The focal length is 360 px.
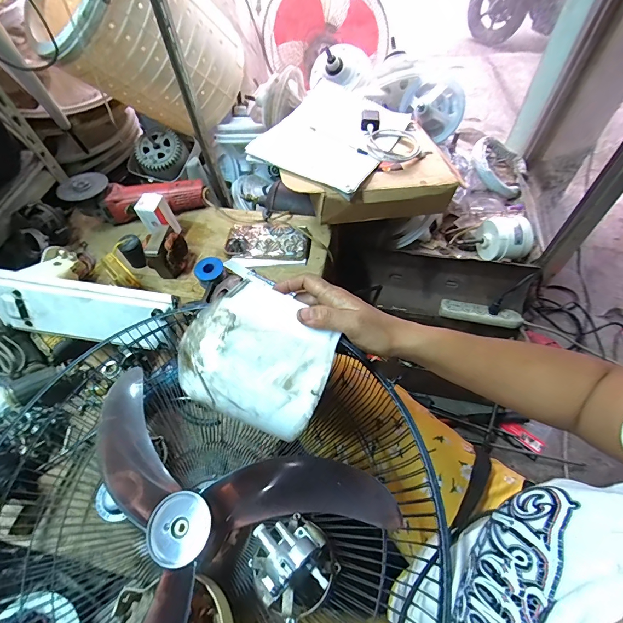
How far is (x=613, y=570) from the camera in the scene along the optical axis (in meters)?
0.203

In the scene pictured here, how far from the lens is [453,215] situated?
926mm

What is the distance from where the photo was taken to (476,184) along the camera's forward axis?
0.923m

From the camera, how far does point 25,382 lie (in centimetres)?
52.7

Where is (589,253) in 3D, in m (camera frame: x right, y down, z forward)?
(0.834, -0.175, 1.075)

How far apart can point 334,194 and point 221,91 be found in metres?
0.417

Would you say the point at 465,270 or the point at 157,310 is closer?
the point at 157,310

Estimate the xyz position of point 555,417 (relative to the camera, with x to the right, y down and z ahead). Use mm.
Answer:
(259, 112, 380)

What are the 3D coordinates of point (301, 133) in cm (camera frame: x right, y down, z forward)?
(-2.0, -37.8, 75.9)

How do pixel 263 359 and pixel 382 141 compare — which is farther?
pixel 382 141

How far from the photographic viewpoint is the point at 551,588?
0.223 meters

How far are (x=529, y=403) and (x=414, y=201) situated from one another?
0.434 meters

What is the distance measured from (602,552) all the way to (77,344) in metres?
0.670

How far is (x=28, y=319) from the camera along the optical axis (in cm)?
55.2

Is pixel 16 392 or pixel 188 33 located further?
pixel 188 33

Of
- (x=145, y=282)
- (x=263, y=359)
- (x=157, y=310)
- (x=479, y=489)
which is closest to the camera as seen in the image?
(x=263, y=359)

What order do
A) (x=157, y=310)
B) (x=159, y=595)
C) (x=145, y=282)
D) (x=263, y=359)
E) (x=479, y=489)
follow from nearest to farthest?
(x=263, y=359), (x=159, y=595), (x=479, y=489), (x=157, y=310), (x=145, y=282)

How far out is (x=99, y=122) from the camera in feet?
2.841

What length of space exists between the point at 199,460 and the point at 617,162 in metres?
0.753

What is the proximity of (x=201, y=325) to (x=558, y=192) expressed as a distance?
954 mm

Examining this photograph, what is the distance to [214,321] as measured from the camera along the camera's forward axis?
319 mm

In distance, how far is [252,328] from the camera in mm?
317

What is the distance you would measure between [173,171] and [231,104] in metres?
0.211
